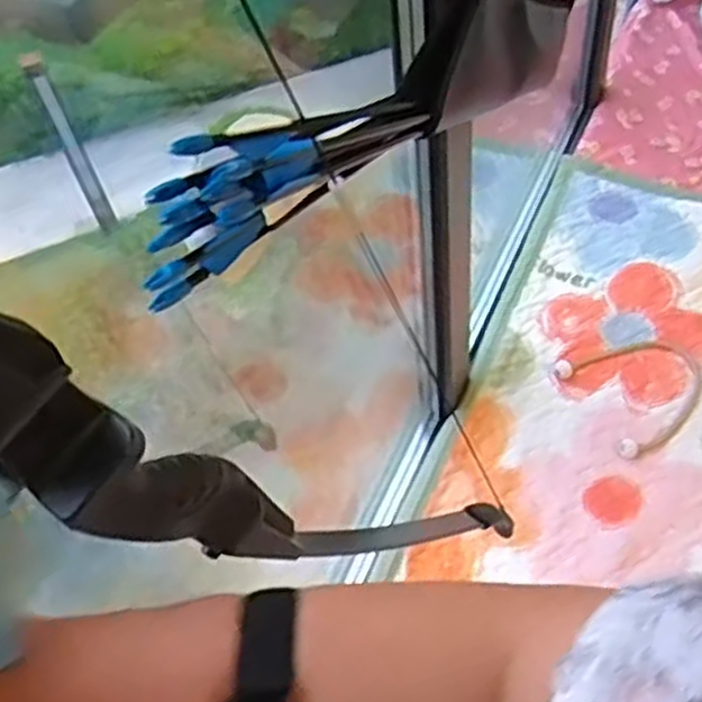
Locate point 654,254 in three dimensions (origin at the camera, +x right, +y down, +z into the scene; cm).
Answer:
(51.1, -16.3, 140.2)

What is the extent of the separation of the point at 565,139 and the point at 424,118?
100.1cm

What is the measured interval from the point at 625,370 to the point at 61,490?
39.53 inches

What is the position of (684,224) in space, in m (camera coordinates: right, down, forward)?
(0.569, -0.216, 1.412)

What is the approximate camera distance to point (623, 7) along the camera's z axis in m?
1.78

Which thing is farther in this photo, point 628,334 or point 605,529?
point 628,334

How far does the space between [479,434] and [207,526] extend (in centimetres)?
77.1

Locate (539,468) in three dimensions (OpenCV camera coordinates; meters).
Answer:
(0.260, 0.162, 1.166)

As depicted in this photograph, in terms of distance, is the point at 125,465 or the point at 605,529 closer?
the point at 125,465

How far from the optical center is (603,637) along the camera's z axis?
0.29 m

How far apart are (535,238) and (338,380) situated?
1.481 ft

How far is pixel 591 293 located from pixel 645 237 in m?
0.15

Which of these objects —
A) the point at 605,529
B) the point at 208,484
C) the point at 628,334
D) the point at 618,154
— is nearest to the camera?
the point at 208,484

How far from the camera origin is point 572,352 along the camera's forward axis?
1.27 metres

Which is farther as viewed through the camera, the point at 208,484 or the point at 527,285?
the point at 527,285

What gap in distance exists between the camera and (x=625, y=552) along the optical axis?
1079 millimetres

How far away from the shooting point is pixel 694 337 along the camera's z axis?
1269 mm

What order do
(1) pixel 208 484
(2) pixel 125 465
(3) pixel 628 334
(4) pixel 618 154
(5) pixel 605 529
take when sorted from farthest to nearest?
1. (4) pixel 618 154
2. (3) pixel 628 334
3. (5) pixel 605 529
4. (1) pixel 208 484
5. (2) pixel 125 465

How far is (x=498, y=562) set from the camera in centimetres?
107.8

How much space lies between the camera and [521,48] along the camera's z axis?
82.8 centimetres

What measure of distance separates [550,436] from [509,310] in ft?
0.78

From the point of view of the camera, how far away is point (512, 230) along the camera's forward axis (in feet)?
4.64

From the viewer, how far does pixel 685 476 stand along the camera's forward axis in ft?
3.78
